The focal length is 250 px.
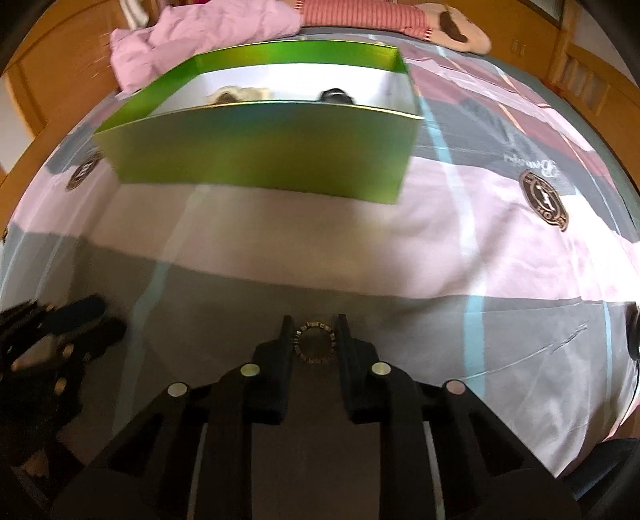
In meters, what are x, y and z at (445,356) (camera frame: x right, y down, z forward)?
(0.073, 0.054, 0.117)

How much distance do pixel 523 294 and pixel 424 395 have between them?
13.3 centimetres

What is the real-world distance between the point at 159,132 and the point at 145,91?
13.3 centimetres

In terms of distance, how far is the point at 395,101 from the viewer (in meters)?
0.202

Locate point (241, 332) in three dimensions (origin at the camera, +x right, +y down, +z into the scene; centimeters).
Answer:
(-4.1, 4.0, 12.8)

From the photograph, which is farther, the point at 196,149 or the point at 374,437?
the point at 196,149

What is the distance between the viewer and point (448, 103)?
0.261m

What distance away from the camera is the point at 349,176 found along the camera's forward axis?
153 millimetres

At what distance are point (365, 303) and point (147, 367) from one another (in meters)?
0.139

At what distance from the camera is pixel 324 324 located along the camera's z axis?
5.09 inches

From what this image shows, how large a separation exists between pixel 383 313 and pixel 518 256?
0.126 metres

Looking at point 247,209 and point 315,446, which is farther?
point 247,209

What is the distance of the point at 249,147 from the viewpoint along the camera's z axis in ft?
0.477

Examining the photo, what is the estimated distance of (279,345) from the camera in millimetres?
95

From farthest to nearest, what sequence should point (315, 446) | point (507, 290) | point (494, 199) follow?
point (494, 199), point (507, 290), point (315, 446)

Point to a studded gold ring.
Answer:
(314, 348)

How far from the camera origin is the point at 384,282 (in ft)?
0.461

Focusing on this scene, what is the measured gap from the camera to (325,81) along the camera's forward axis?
0.255m
